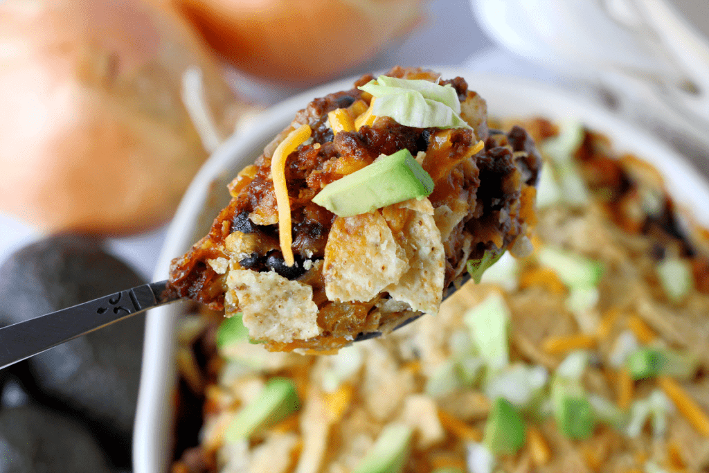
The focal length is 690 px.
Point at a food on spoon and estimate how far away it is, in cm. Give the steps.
Location: (363, 212)
Edges: (199, 300), (522, 129)
Size in pixels = √((522 − 199)² + (300 − 129)²) = 365 px
Physical size ≈ 9.4 cm
Depth = focal length × physical size / size in pixels = 690 × 9.4 / 365 = 17.8 cm
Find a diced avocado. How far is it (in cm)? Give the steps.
Location: (377, 186)
Edges: (317, 203), (426, 172)
Size in pixels = √((426 − 317)² + (203 − 172)²) = 113 px
Physical size ≈ 2.7 cm
Depth = focal length × physical size / size in pixels = 690 × 2.7 / 113 = 16.5 cm
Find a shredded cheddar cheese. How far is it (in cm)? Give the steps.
Location: (282, 186)
Edges: (284, 260), (289, 132)
Size in pixels = √((289 − 284)² + (260 − 132)²) = 128 px
Physical size ≈ 3.2 cm
Depth = focal length × physical size / size in pixels = 690 × 3.2 / 128 = 17.2 cm
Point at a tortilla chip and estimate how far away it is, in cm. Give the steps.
Location: (421, 261)
Edges: (421, 311), (422, 200)
Size in pixels = √((422 − 421)² + (311 − 200)²) = 111 px
Physical size ≈ 2.7 cm
Depth = focal length × physical size / size in pixels = 690 × 2.7 / 111 = 16.8 cm
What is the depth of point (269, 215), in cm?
17.6
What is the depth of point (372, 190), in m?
0.164
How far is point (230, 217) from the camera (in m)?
0.184
